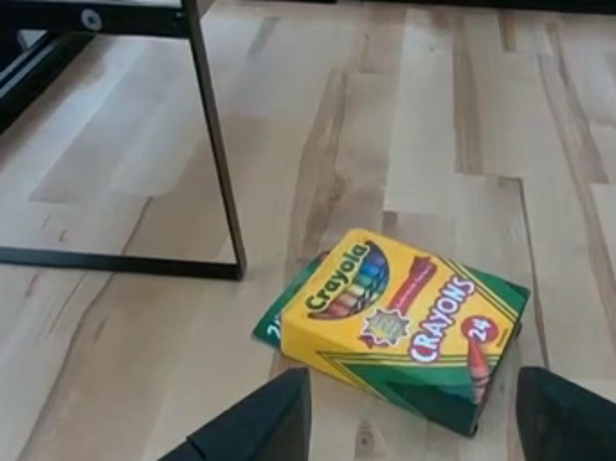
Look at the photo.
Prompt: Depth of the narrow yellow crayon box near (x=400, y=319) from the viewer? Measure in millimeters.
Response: It's 264 millimeters away.

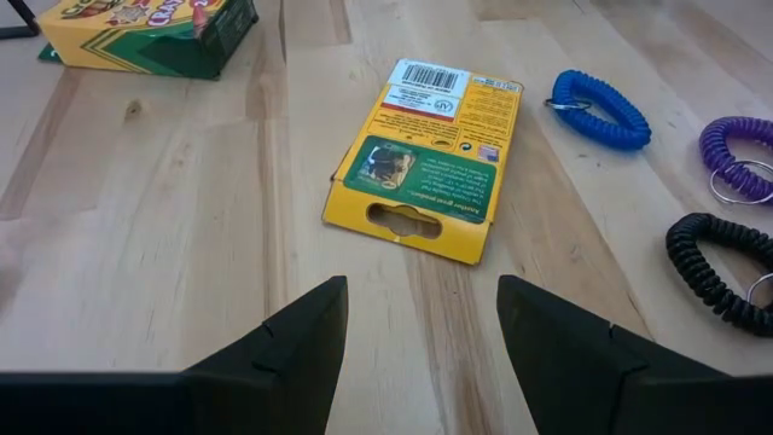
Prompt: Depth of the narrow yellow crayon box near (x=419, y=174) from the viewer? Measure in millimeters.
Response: It's 172 millimeters away.

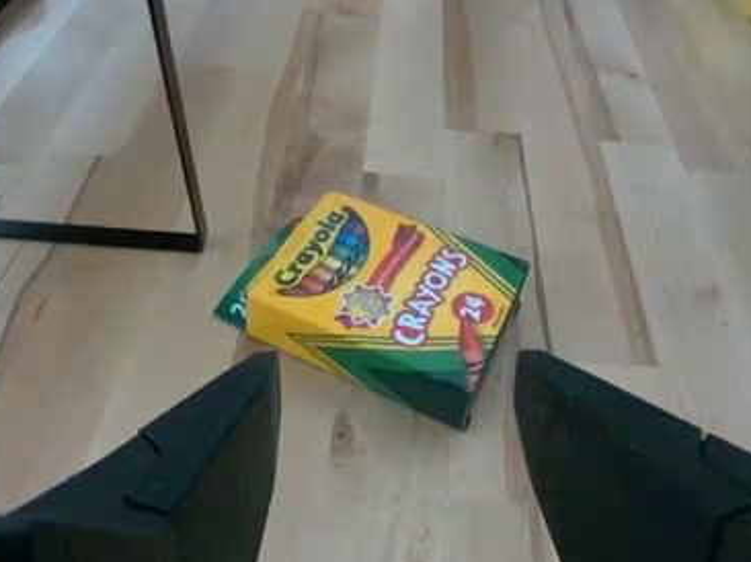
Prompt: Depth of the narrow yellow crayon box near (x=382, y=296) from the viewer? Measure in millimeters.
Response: It's 264 millimeters away.

